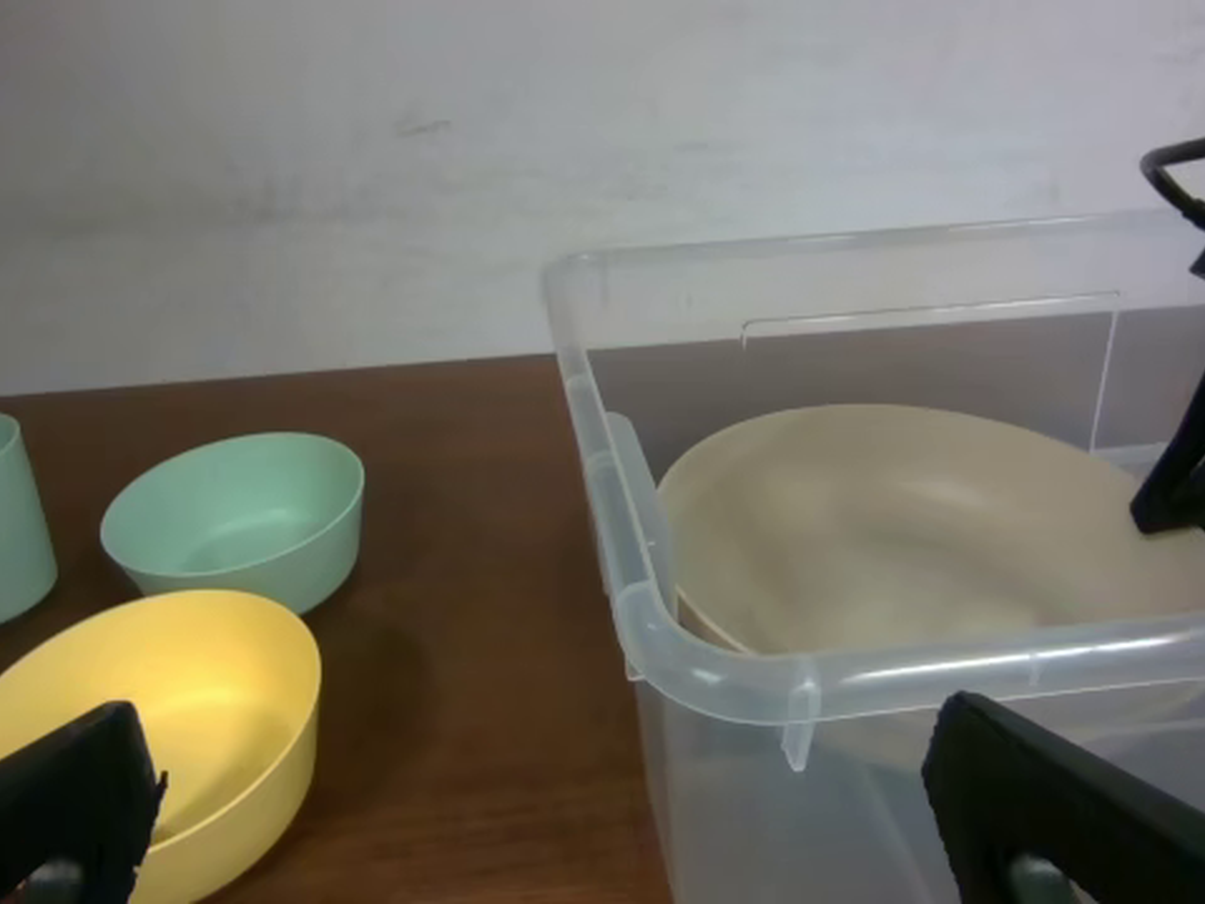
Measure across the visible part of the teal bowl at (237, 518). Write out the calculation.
Physical span ≈ 11.5 cm
Opposite edges: (114, 500), (359, 529)
Span in the image = √((359 - 114)² + (529 - 500)²) = 247 px
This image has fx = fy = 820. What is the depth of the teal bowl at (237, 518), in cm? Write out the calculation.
Distance from the camera = focal length · physical span / span in the image = 820 · 11.5 / 247 = 38.2 cm
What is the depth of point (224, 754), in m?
0.30
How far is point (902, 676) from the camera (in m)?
0.16
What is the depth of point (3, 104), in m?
0.53
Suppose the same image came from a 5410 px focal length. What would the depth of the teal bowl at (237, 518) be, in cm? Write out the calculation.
Distance from the camera = focal length · physical span / span in the image = 5410 · 11.5 / 247 = 251.9 cm
